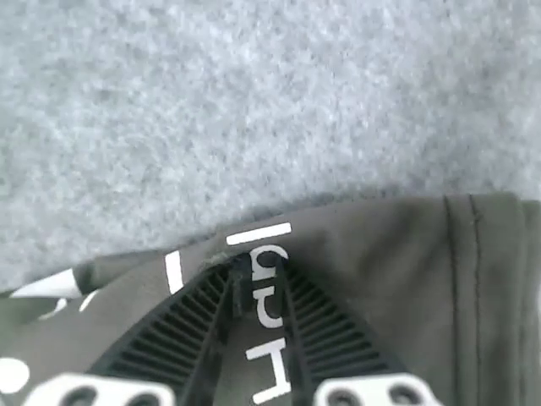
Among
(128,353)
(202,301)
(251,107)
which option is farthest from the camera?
(251,107)

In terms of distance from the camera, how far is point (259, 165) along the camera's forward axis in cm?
12.9

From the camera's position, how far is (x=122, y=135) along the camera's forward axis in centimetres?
12.2

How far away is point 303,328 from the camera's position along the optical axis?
0.312ft

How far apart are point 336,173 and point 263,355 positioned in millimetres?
65

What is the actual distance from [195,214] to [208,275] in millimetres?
24

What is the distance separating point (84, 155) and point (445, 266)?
12.4 cm

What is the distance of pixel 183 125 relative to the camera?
0.124 m

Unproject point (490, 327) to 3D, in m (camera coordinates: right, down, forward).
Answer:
(0.073, 0.043, 0.132)

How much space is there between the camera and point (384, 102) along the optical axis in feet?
0.432

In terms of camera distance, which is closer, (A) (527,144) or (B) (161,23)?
(B) (161,23)

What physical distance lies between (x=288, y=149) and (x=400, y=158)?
1.58 inches

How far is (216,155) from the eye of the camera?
127 mm

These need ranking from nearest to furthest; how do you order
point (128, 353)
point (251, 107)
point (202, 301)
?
point (128, 353)
point (202, 301)
point (251, 107)

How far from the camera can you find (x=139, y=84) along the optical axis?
0.397 ft

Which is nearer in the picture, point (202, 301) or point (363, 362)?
point (363, 362)

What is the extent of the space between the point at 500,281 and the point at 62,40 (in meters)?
0.161

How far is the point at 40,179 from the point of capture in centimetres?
12.1

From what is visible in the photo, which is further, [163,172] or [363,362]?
[163,172]

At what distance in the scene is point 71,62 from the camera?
0.386ft

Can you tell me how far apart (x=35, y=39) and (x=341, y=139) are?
0.101m

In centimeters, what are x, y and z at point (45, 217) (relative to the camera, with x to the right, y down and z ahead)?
(-7.5, 0.5, 12.2)

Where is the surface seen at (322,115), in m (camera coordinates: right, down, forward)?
(0.015, -0.030, 0.130)
